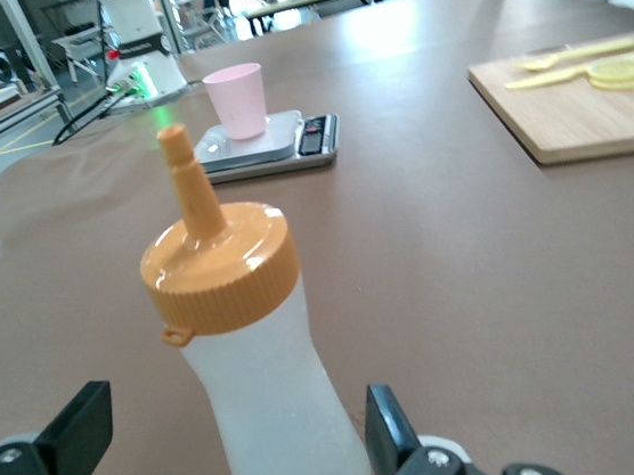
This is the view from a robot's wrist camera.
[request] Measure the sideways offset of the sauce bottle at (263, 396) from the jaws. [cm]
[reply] right by 0.8
